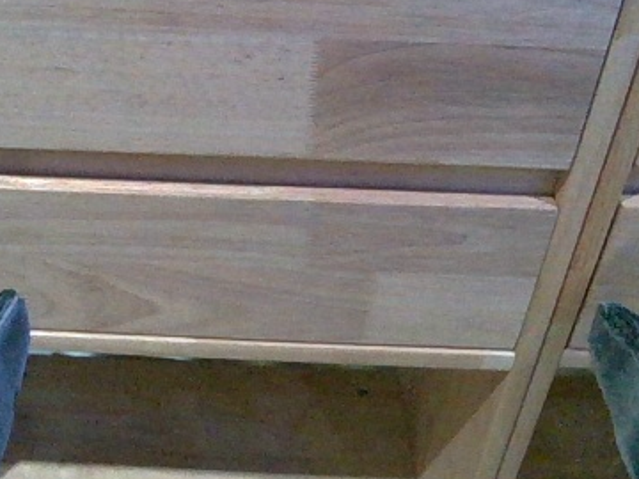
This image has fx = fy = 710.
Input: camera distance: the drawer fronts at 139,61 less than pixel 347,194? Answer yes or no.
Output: Yes
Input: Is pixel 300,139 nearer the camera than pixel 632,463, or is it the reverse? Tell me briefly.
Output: The nearer to the camera, of pixel 300,139 and pixel 632,463, is pixel 632,463.
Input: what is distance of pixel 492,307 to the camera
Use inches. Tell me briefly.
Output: The z-distance from the camera to pixel 492,307 is 20.7 inches.
